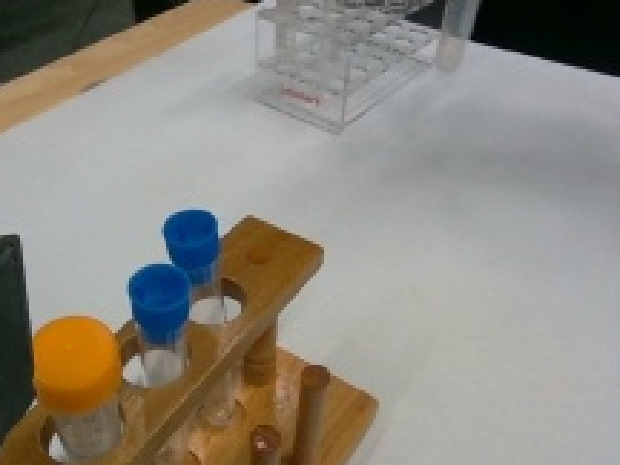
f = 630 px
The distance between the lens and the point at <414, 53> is 22.1in.
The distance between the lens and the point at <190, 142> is 17.4in.
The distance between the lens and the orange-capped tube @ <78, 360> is 5.4in.
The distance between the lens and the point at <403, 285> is 13.5in.
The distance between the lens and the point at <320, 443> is 9.0in.
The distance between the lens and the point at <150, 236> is 14.2in.
